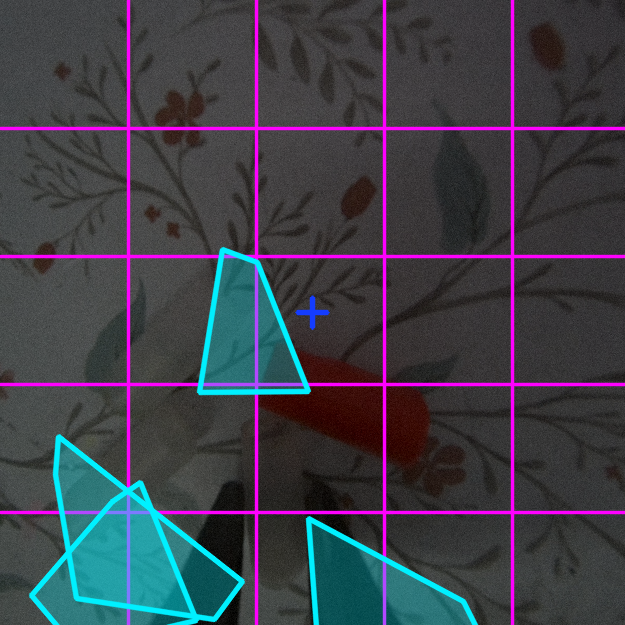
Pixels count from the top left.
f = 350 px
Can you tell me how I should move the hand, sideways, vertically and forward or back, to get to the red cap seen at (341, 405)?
Right: 0.016m / up: 0.033m / back: 0.001m

